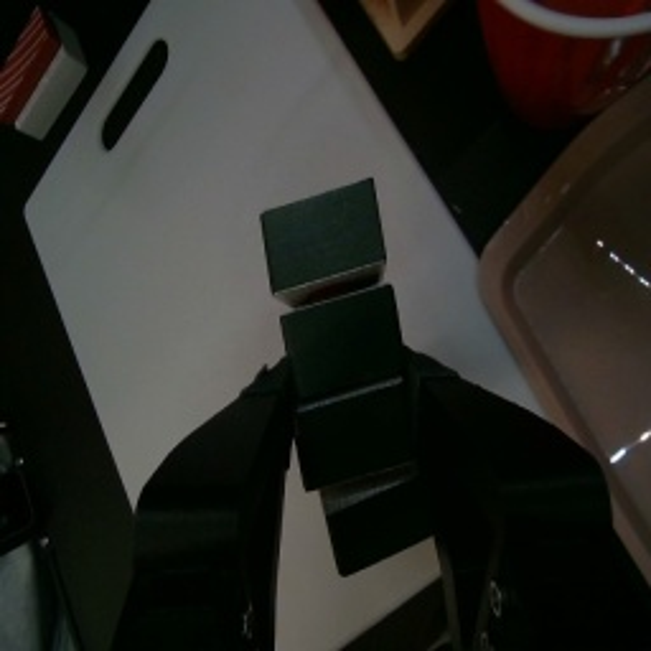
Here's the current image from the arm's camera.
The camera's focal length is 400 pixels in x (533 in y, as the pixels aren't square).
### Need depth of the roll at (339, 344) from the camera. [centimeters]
11

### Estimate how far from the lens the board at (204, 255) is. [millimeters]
292

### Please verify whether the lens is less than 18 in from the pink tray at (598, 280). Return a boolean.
True

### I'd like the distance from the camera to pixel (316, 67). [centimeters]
26

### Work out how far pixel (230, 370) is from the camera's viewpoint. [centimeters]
28

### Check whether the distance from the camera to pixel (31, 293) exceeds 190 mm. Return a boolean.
True

